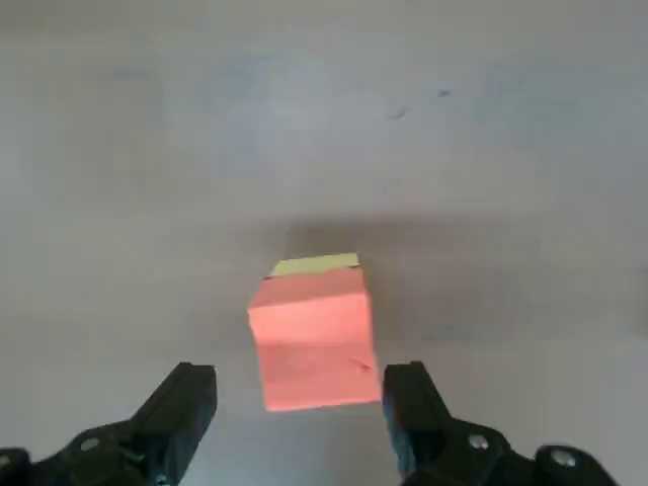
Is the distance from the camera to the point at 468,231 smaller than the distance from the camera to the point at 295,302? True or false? False
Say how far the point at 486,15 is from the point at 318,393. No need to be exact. 279 mm
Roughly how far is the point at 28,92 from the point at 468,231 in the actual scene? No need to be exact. 353 mm
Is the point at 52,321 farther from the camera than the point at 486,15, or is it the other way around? The point at 52,321
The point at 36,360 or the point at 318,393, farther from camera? The point at 36,360
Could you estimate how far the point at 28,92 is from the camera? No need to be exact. 295 mm
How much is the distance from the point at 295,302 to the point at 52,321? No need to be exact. 259 mm
